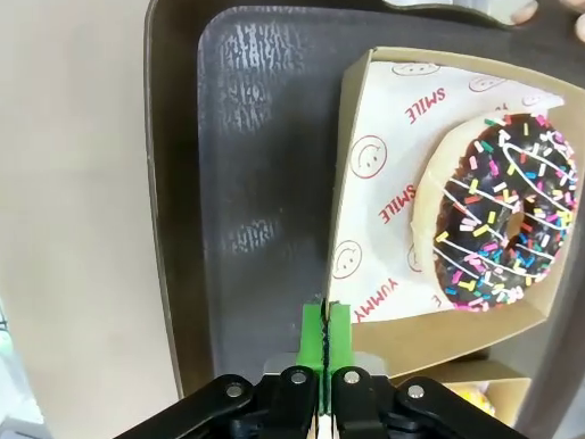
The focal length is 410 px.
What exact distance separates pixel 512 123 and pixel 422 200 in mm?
48

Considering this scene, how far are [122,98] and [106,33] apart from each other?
70 mm

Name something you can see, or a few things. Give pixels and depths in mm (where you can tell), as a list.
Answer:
- box [396,195]: 167 mm
- tray [249,160]
- sprinkled donut [499,212]: 146 mm

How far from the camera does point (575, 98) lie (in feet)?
0.53

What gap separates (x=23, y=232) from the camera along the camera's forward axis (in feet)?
1.37

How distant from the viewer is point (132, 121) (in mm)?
389

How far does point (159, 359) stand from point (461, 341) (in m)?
0.40

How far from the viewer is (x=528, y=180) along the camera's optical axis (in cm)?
14.6

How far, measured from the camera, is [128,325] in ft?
1.53

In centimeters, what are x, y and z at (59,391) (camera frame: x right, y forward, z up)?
(-33.9, 49.7, -25.0)

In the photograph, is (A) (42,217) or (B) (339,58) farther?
(A) (42,217)

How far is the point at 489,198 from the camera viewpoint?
0.471 ft

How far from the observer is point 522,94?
0.16 metres

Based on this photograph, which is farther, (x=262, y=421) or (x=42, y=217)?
(x=42, y=217)

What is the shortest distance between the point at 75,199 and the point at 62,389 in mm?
295

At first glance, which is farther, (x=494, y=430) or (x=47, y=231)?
(x=47, y=231)

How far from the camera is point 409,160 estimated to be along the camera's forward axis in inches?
6.39

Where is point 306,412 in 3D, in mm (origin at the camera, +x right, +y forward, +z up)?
(3, 95, -48)
